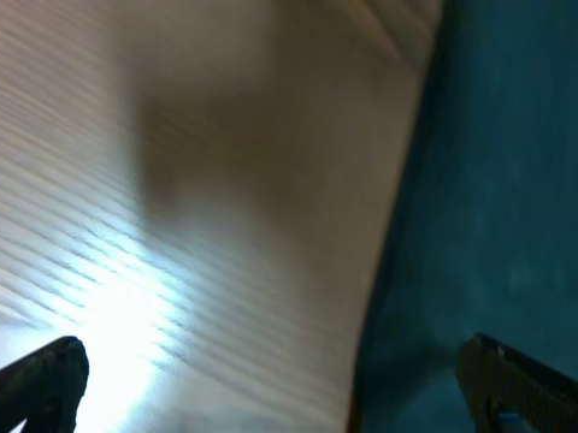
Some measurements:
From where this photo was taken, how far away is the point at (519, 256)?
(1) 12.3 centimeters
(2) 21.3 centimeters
(2) 21.3 centimeters
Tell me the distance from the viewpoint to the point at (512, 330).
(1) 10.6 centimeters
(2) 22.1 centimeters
(2) 22.1 centimeters
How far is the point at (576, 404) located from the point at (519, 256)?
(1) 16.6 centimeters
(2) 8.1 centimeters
(1) 16.6 centimeters
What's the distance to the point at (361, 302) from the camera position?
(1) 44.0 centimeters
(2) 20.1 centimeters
(2) 20.1 centimeters
